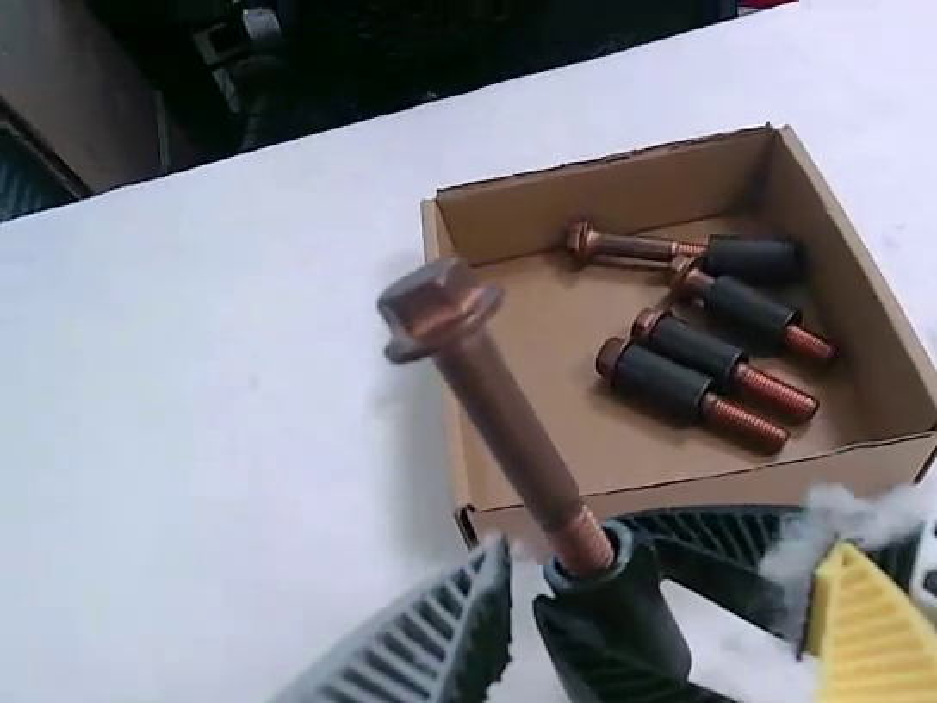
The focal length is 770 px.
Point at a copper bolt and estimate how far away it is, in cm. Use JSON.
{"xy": [588, 242], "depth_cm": 32.7}
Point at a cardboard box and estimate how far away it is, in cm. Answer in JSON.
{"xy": [886, 417], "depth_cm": 25.6}
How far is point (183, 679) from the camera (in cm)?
25.9
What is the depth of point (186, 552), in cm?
28.5
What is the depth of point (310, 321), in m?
0.337
